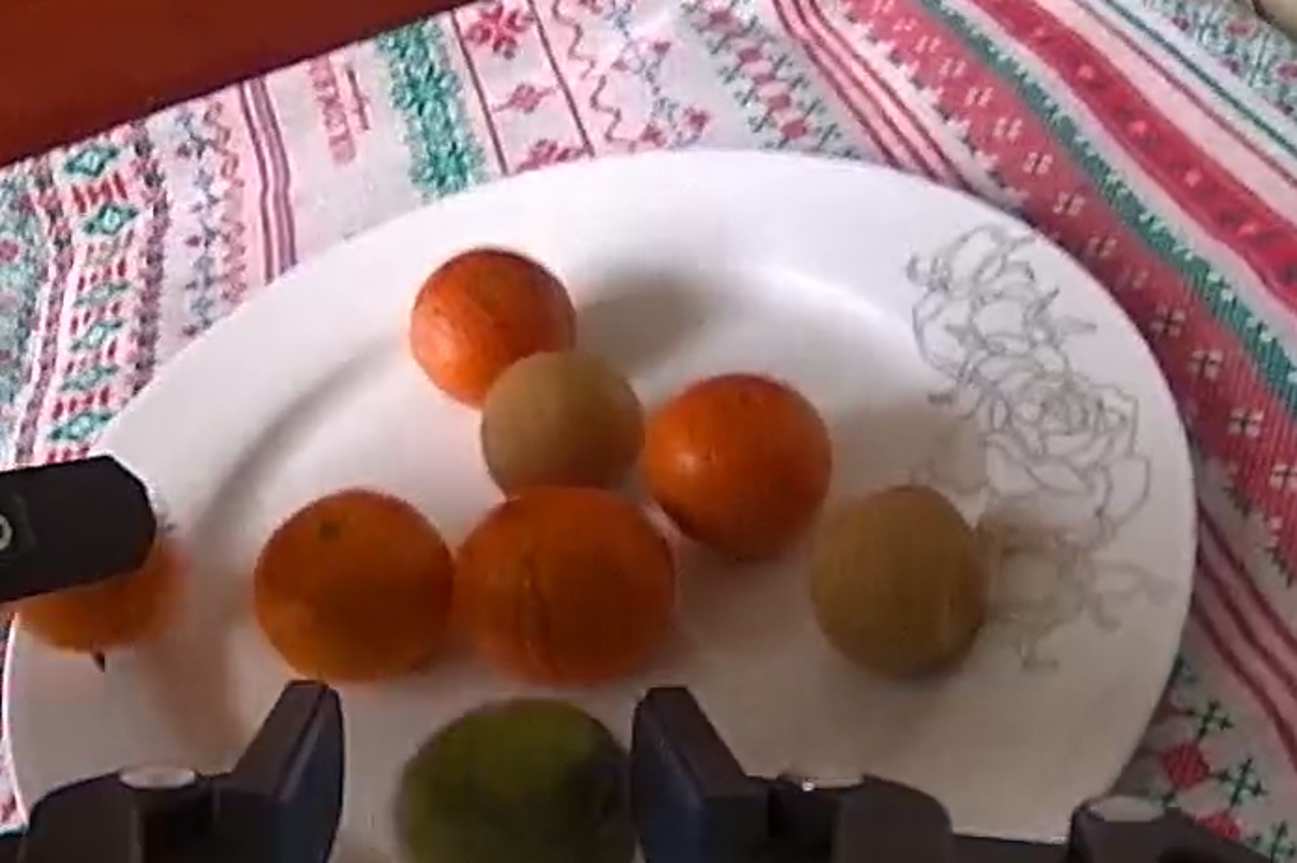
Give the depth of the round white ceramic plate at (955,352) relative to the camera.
about 9.3 inches

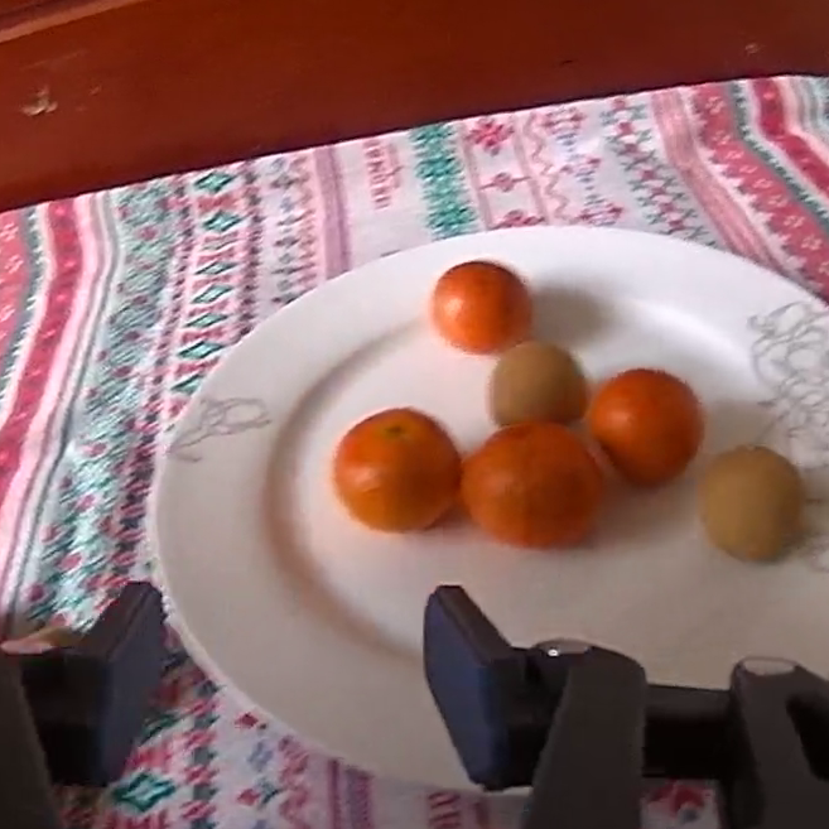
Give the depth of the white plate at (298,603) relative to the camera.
about 8.8 inches

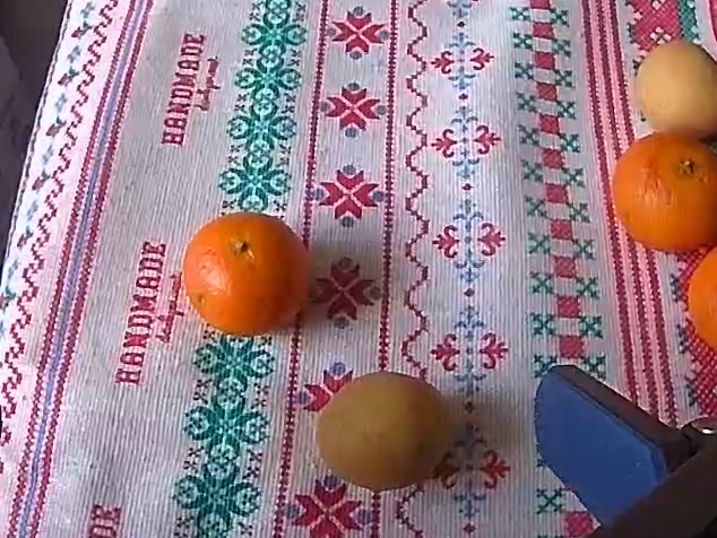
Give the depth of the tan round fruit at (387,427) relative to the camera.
about 6.7 inches

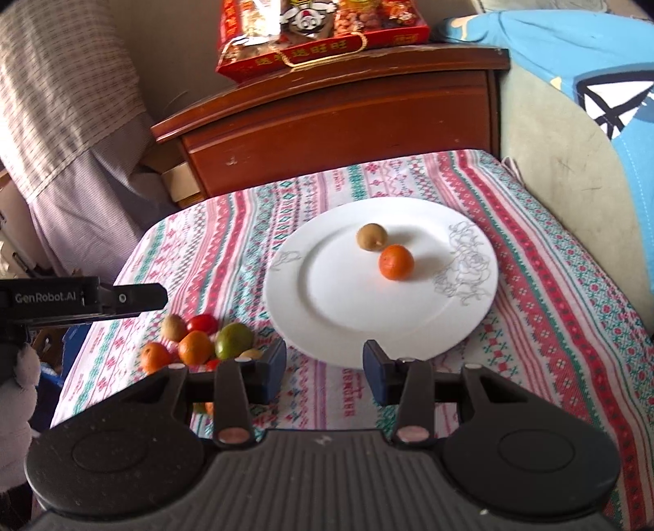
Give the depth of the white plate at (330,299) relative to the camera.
about 10.1 inches

